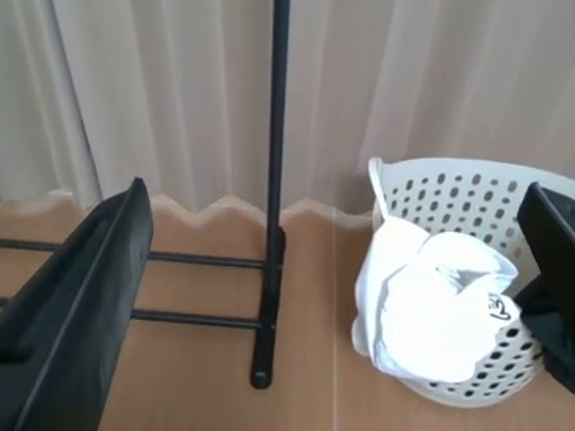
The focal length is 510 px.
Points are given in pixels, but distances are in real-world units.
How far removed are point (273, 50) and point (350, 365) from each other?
23.54 inches

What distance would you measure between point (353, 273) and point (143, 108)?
0.58m

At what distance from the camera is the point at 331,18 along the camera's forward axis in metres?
0.97

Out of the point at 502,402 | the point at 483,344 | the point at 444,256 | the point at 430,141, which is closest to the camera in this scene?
the point at 483,344

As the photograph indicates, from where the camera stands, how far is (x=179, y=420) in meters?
0.87

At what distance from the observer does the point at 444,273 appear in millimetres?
719

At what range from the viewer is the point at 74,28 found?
0.94m

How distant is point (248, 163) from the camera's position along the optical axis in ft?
3.90

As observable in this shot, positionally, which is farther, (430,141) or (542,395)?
(430,141)

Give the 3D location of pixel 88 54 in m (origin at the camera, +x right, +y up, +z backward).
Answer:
(-0.379, 0.308, -0.982)

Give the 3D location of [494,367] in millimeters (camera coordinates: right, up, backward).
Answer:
(325, -238, -778)

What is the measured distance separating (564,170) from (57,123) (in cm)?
111.6

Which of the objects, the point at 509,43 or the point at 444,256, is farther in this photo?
the point at 509,43

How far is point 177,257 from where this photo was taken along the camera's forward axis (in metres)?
1.13

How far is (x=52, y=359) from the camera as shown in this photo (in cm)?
11.0

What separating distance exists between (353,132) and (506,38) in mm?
348

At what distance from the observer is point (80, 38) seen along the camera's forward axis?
3.140ft

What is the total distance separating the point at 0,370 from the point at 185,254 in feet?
3.44

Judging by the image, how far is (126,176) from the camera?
1.19m

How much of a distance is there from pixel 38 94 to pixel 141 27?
0.889 ft

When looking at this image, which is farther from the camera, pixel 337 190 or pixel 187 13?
pixel 337 190

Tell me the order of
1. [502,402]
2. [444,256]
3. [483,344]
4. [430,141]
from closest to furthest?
[483,344] < [444,256] < [502,402] < [430,141]

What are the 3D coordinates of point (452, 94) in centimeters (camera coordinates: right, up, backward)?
(33.3, 24.3, -101.9)
